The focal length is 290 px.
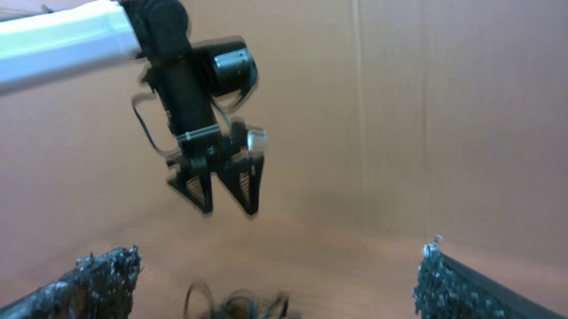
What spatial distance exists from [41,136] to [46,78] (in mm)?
679

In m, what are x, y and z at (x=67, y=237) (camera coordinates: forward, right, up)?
(0.857, -0.644, -0.240)

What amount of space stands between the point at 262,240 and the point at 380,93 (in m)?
0.473

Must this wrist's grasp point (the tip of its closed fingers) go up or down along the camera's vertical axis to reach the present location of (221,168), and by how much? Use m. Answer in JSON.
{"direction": "up", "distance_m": 0.023}

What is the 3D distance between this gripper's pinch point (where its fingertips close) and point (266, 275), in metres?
0.573

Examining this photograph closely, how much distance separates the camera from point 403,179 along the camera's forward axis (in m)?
0.649

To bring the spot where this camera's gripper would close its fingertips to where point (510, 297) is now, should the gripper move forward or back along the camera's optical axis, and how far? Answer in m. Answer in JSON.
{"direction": "back", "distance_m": 0.031}

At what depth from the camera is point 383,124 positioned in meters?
0.646

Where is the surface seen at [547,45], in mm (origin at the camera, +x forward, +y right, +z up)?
(455, 423, 179)

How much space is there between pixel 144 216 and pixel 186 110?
0.835m

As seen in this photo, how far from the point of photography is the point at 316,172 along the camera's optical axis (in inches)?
31.13

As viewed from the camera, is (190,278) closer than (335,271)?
No

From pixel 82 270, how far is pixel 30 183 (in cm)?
96.4

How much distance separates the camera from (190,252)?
0.766 m

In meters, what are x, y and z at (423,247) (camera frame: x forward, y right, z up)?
(0.640, 0.318, -0.201)

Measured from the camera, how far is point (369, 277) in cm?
57.1

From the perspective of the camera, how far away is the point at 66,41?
0.279 m

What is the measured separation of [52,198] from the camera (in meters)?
0.826

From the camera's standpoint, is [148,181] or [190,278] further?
[148,181]

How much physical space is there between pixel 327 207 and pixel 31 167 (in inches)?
32.45

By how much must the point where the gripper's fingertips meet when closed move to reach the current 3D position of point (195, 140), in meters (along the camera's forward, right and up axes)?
(0.253, -0.103, 0.056)

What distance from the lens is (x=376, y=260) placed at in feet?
2.043

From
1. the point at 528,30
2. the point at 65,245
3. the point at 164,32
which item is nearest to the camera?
the point at 164,32

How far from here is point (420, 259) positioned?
23.83 inches

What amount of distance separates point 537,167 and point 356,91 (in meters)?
0.363

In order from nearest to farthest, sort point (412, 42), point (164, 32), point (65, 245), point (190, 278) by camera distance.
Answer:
1. point (164, 32)
2. point (412, 42)
3. point (190, 278)
4. point (65, 245)

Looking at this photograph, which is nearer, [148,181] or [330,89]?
[330,89]
